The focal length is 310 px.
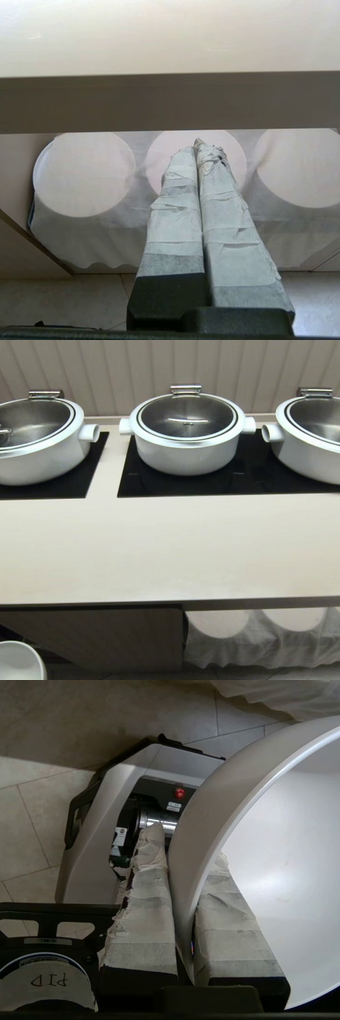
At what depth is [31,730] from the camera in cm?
91.9

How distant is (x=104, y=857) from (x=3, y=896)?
0.500 meters

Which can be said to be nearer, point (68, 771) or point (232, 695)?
point (232, 695)

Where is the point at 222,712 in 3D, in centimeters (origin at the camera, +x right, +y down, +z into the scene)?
(17.9, -47.5, 107.4)

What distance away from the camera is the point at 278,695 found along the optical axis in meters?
0.747

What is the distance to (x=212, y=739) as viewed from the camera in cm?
110.5

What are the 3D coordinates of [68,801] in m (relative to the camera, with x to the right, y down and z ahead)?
(-0.353, -0.168, 1.049)

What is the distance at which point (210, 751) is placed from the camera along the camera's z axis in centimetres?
112.4

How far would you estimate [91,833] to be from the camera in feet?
2.864

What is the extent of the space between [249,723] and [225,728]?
0.095 meters

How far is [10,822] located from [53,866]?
221mm

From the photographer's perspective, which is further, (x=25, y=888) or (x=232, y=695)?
(x=25, y=888)

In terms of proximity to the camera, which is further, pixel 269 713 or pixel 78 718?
pixel 269 713

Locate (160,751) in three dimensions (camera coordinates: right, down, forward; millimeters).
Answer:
(-27, -270, 848)

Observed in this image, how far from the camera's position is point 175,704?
1016 mm

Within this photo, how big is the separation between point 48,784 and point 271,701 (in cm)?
71.4

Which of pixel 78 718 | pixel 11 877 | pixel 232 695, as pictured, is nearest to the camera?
pixel 232 695

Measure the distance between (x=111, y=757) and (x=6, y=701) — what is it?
0.345m

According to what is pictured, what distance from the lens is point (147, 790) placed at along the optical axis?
2.893ft

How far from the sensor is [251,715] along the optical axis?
43.59 inches

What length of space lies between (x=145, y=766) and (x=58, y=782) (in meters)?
0.343

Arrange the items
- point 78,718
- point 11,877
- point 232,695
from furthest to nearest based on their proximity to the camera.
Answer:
point 11,877 → point 78,718 → point 232,695

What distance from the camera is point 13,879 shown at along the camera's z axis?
1.109m
